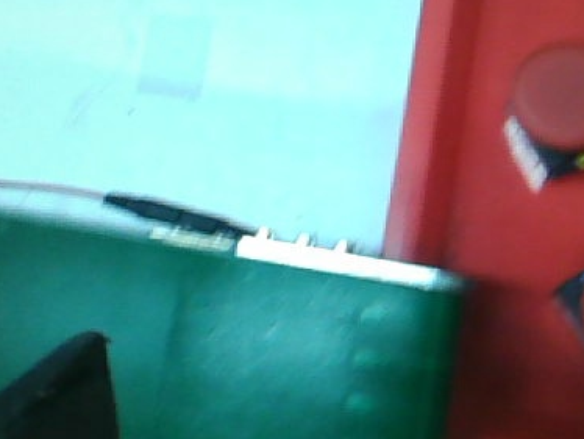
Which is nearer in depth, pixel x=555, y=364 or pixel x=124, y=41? Pixel x=555, y=364.
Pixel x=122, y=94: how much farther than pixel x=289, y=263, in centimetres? 9.3 cm.
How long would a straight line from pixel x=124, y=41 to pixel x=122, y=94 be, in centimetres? 2.6 cm.
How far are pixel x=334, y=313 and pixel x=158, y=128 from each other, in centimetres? 13.8 cm.
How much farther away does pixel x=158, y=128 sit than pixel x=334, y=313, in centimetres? 9.2 cm.
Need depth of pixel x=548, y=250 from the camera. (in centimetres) 30.3 cm.
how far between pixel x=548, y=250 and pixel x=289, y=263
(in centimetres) 11.3 cm.
